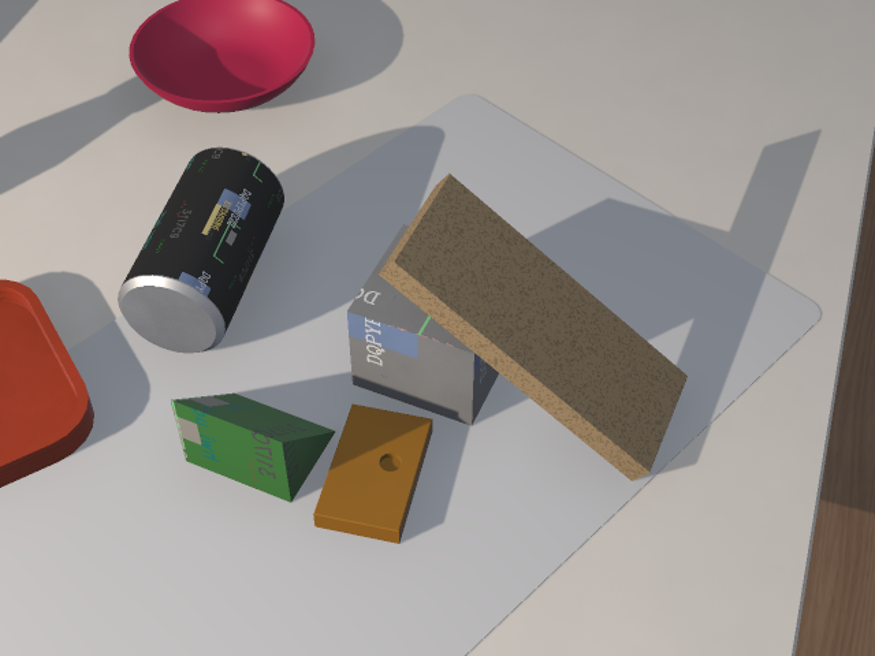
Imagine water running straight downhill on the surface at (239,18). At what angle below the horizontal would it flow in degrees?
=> ~47°
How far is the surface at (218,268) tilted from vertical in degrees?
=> ~43°
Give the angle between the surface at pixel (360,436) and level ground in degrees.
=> ~0°
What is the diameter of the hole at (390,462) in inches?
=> ~0.5 inches
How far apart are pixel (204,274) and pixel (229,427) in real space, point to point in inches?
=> ~4.2 inches
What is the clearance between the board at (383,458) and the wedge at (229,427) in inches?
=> ~0.3 inches
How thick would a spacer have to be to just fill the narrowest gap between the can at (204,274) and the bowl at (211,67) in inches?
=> ~2.9 inches
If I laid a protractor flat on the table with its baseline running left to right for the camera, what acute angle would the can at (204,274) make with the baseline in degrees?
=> ~77°
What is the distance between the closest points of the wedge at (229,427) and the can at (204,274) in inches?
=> ~1.2 inches
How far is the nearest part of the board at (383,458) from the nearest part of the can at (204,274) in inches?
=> ~3.5 inches
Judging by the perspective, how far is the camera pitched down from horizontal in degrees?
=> ~49°
